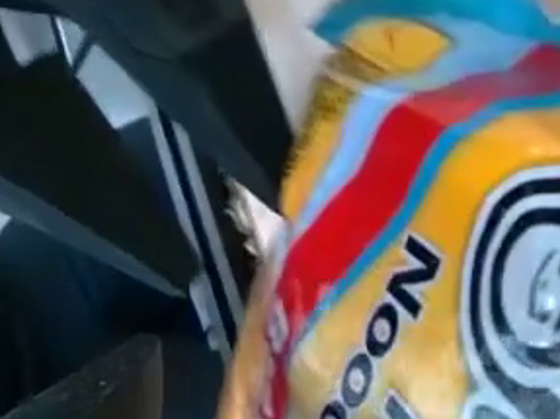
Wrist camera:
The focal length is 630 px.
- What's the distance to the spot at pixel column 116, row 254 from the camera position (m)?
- I'd say 0.143m.
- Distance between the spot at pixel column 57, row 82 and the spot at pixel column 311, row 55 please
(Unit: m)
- Just about 0.062m.
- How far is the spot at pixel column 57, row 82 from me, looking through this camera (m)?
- The depth is 0.156m.
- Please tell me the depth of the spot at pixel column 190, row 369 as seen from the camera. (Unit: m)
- 0.650m.
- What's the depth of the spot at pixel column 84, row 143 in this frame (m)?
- It's roughly 0.150m from the lens.
